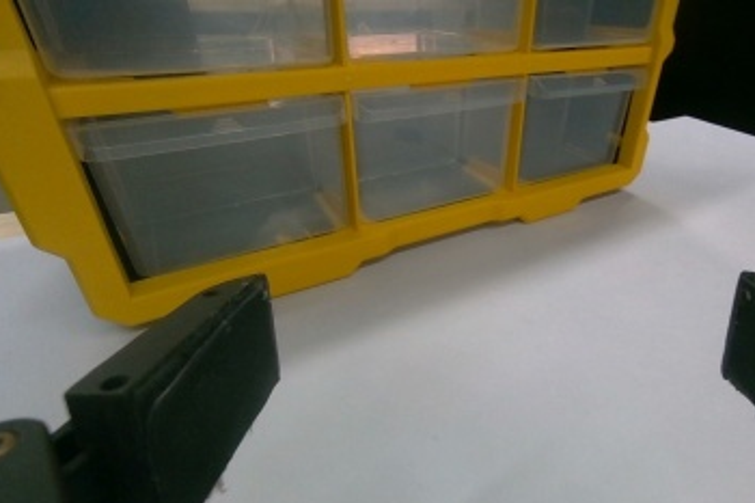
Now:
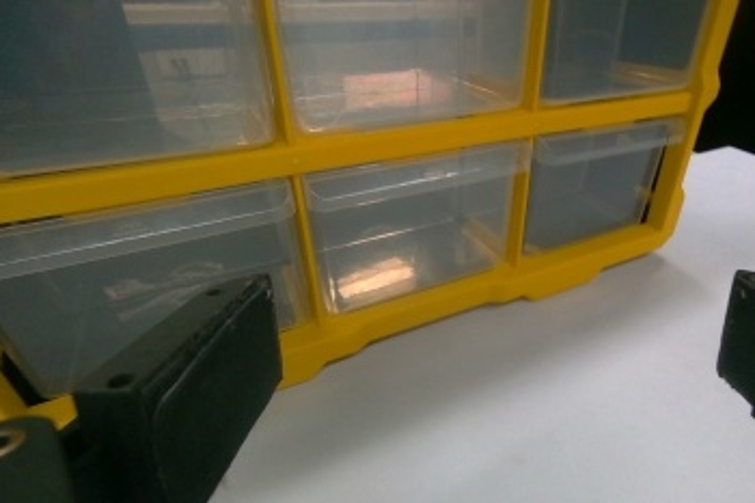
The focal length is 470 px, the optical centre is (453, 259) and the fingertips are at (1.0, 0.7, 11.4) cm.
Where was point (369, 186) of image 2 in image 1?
[402, 105]
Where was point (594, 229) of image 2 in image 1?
[574, 166]
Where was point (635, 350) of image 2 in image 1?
[612, 254]
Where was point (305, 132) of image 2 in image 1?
[353, 58]
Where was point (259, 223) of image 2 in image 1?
[317, 127]
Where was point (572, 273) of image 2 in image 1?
[558, 200]
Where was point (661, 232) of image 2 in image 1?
[630, 169]
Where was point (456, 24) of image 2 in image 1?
out of view
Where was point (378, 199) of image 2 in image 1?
[410, 115]
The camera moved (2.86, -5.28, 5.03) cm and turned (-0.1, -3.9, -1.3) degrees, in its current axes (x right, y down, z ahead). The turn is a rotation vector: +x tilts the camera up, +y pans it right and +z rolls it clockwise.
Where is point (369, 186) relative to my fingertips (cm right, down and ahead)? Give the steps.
In image 1: (402, 105)
Lens distortion: small
Corrected for the turn = (402, 105) rotated by (0.1, 3.9, 1.3) degrees = (438, 104)
Parallax in y = 104 - 186 = -82 px
Pixels from centre = 104 - 259 = -155 px
Depth = (focal length * move down - pixels from centre * move ahead) / parallax = (470 * (-5.28) - (-155) * 5.03) / (-82) = (-2481.6 - (-779.65)) / (-82) = -1701.95 / (-82) = 20.8 cm
Right of the camera = (x - centre x) * depth / focal length = (369 - 453) * 20.8 / 470 = -3.7 cm
Down from the camera = (y - centre y) * depth / focal length = (186 - 259) * 20.8 / 470 = -3.2 cm
From the fingertips = (right, down, depth) - fingertips = (-3.7, -3.2, 20.8) - (1.0, 0.7, 11.4) = (-4.7, -3.9, 9.4) cm
If I closed now, would that point be between the fingertips? no
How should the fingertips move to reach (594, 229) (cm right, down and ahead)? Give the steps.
In image 1: (574, 166)
Lens distortion: small
Corrected for the turn = (574, 166) rotated by (0.1, 3.9, 1.3) degrees = (611, 166)
Parallax in y = 166 - 229 = -63 px
Pixels from centre = 166 - 259 = -93 px
Depth = (focal length * move down - pixels from centre * move ahead) / parallax = (470 * (-5.28) - (-93) * 5.03) / (-63) = (-2481.6 - (-467.79)) / (-63) = -2013.81 / (-63) = 32.0 cm
Right of the camera = (x - centre x) * depth / focal length = (594 - 453) * 32.0 / 470 = 9.6 cm
Down from the camera = (y - centre y) * depth / focal length = (229 - 259) * 32.0 / 470 = -2.0 cm
From the fingertips = (right, down, depth) - fingertips = (9.6, -2.0, 32.0) - (1.0, 0.7, 11.4) = (8.6, -2.7, 20.6) cm
If I closed now, would that point be between the fingertips? no
